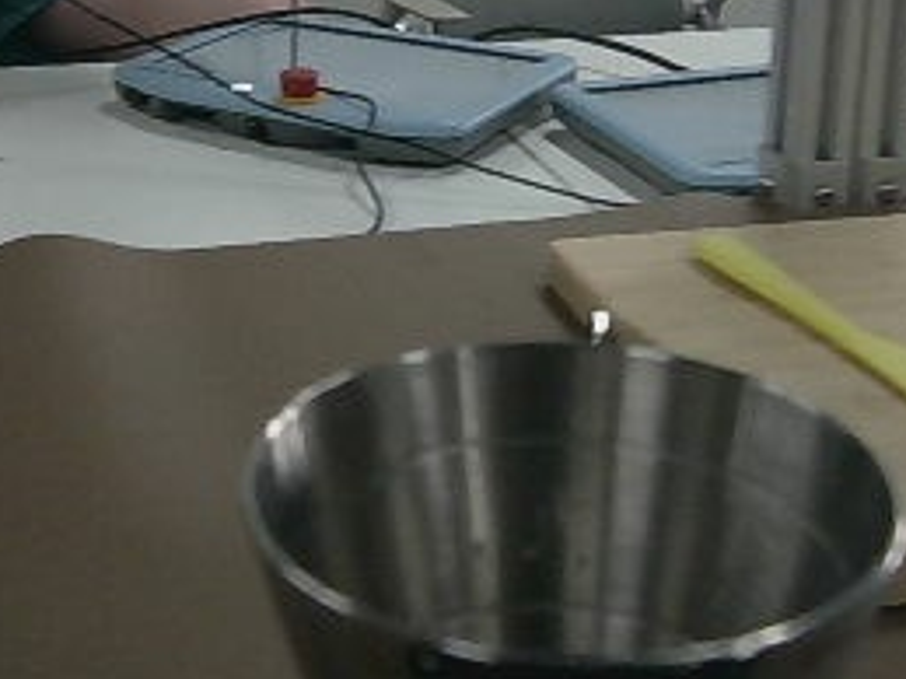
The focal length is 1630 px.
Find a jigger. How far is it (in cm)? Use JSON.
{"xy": [582, 575], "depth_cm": 14.4}
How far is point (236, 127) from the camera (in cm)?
115.2
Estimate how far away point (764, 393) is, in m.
0.138
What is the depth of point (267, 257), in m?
0.665
